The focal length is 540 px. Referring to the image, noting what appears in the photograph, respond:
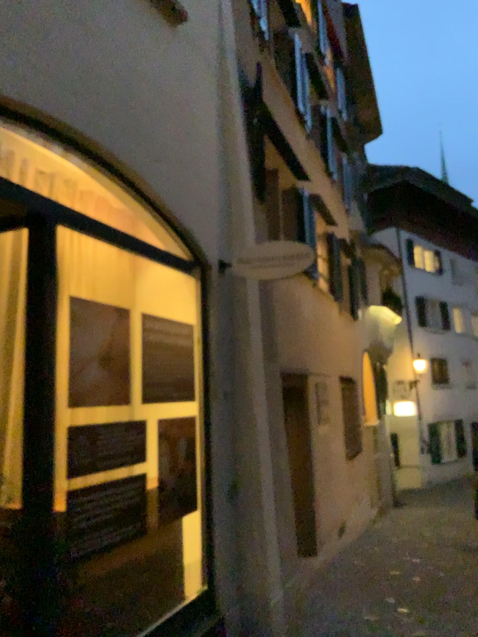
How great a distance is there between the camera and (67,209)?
2551 mm

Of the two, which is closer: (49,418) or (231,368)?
(49,418)

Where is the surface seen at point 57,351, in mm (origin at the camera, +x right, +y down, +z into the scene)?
(-800, 174, 2375)

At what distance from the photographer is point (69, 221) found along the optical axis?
2.54 meters

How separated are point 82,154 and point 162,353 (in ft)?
4.05

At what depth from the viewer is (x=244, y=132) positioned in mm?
4613

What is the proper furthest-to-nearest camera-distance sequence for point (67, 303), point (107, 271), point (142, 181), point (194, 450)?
point (107, 271) > point (194, 450) > point (142, 181) > point (67, 303)

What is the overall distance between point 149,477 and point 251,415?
1269 mm

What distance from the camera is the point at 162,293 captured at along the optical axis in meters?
3.95

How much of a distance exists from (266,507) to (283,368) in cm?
116

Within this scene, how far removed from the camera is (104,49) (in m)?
2.84

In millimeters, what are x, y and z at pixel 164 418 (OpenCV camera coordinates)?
(-432, 625, 3148)

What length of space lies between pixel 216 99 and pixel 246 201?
84cm

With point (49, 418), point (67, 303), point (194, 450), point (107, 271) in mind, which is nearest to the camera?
point (49, 418)

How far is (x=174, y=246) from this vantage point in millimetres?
3438

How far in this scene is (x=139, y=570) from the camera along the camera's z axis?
2861mm

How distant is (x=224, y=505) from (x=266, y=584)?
2.31 feet

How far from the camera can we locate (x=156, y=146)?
3283mm

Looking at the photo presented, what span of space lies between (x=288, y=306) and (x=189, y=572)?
235cm

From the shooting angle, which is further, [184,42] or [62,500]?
[184,42]

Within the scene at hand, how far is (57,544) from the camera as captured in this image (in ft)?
7.38

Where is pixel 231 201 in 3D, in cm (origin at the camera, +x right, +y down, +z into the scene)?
(-5, -87, 422)

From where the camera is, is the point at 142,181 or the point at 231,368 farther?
the point at 231,368
